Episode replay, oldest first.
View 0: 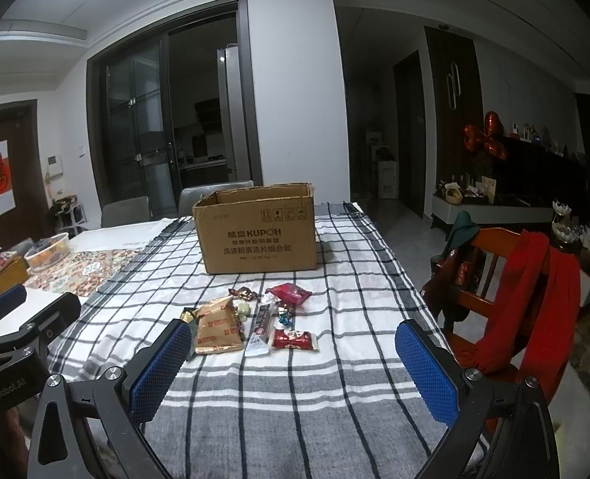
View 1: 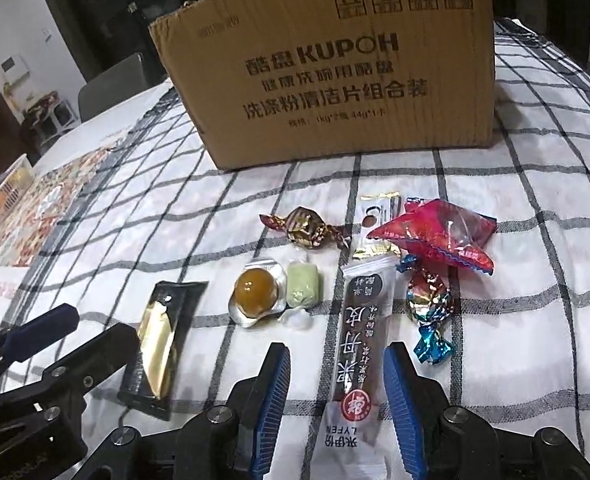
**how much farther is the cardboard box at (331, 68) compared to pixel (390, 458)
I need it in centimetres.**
~8.7 cm

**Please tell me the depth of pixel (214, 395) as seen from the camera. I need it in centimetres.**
~16.0 cm

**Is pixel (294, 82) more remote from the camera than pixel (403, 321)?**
Yes

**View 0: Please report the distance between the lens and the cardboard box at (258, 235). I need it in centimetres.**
~46.8 cm

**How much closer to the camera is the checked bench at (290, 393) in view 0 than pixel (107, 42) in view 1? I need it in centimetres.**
129.3 cm

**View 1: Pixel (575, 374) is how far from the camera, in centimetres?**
~10.0 cm

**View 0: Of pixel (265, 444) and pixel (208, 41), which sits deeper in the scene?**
Pixel (208, 41)

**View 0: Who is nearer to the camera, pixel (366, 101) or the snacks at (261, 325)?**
The snacks at (261, 325)

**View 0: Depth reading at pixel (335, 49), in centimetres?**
~128.5 cm

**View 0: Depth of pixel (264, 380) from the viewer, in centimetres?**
~26.1 cm

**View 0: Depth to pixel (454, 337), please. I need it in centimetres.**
~55.1 cm

